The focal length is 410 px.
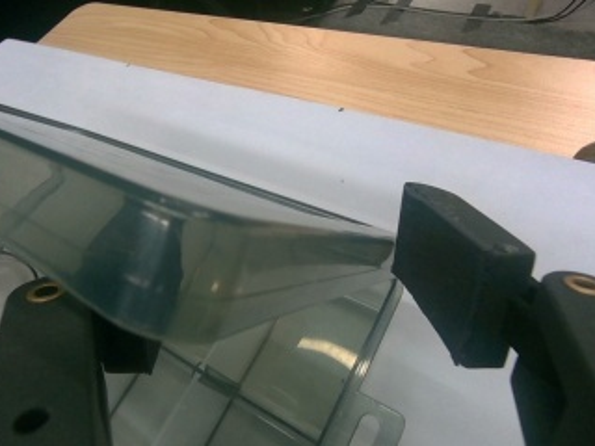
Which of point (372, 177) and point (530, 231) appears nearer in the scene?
point (530, 231)

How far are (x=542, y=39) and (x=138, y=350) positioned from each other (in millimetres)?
1492

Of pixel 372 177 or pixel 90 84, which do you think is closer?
pixel 372 177

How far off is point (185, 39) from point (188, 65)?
43mm

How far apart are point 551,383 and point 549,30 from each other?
4.914 feet

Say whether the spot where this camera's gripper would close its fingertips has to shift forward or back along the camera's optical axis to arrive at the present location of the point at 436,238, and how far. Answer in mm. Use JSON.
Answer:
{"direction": "back", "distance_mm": 22}

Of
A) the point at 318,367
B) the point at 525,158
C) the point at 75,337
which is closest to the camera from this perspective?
the point at 75,337

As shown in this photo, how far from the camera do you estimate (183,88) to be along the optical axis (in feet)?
0.992

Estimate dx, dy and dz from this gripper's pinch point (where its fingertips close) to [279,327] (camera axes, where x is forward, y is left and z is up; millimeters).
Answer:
(76, 7, -42)

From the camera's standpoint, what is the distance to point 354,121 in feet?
0.821

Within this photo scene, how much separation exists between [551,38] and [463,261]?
145.5 cm

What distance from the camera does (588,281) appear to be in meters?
0.076

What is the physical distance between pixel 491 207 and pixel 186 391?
0.553ft

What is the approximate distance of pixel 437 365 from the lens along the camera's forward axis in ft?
0.560

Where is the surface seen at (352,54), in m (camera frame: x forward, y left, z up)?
(0.318, -0.042, 0.131)

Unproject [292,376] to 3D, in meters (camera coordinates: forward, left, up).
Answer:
(0.176, 0.002, -0.067)

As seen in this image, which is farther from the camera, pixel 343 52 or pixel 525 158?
pixel 343 52

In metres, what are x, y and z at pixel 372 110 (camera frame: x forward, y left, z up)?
(0.283, -0.051, 0.077)

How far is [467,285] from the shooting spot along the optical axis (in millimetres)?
81

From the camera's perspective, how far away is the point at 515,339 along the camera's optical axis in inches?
3.06

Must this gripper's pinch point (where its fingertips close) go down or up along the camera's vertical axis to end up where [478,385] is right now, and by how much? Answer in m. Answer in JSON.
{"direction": "down", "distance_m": 0.057}

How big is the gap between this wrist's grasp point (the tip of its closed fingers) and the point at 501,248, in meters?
0.053

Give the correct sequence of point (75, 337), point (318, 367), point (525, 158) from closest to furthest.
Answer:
point (75, 337), point (318, 367), point (525, 158)

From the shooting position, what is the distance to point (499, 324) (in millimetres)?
81

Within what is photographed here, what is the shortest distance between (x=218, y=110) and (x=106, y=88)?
11.6 cm

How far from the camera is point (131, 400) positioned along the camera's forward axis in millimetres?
182

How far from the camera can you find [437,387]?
0.166 m
